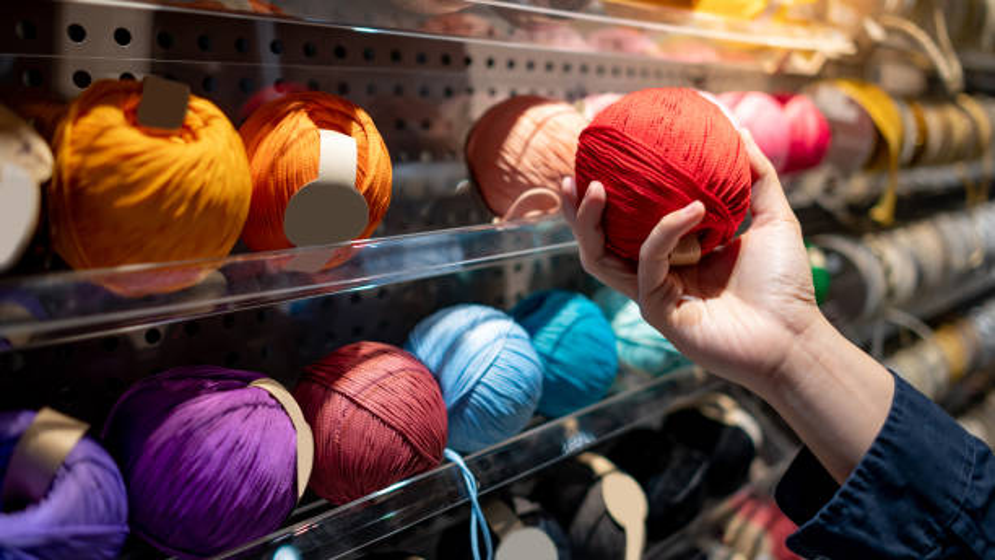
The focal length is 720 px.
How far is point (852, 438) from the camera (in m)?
0.380
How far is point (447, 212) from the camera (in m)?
0.494
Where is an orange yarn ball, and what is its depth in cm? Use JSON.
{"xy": [145, 188], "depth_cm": 28.1}
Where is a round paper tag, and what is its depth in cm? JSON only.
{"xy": [324, 215], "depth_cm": 32.7}
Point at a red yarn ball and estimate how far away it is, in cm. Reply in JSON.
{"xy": [665, 166], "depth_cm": 35.2}
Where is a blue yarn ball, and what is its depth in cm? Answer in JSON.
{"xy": [480, 371], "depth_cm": 40.4}
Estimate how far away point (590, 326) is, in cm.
46.6
